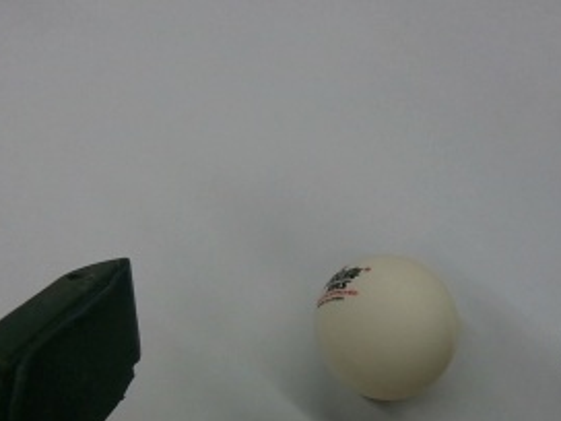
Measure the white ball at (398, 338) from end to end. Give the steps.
Real span: about 3.7 cm
Opposite edges: (335, 275), (437, 377)
Apparent span = sqrt((437 - 335)^2 + (377 - 275)^2) = 144 px
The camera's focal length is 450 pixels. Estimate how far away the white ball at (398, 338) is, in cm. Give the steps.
Depth = focal length * real span / apparent span = 450 * 3.7 / 144 = 11.6 cm
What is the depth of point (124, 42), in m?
0.212
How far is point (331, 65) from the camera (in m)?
0.215
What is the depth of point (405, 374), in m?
0.113
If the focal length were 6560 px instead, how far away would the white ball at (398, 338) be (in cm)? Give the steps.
Depth = focal length * real span / apparent span = 6560 * 3.7 / 144 = 168.6 cm
